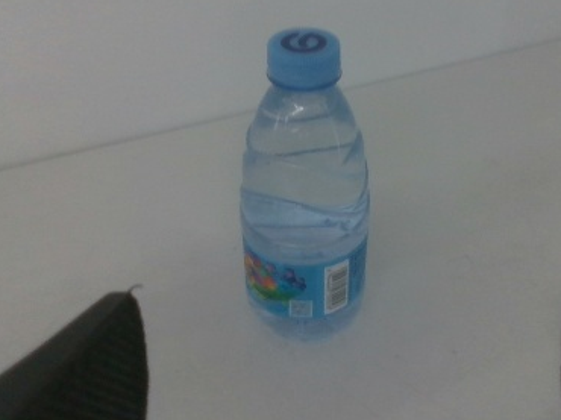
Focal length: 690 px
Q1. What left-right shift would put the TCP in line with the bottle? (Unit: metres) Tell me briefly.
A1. Approximately 0.015m left.

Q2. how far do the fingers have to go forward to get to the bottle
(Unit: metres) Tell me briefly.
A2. 0.189m ahead.

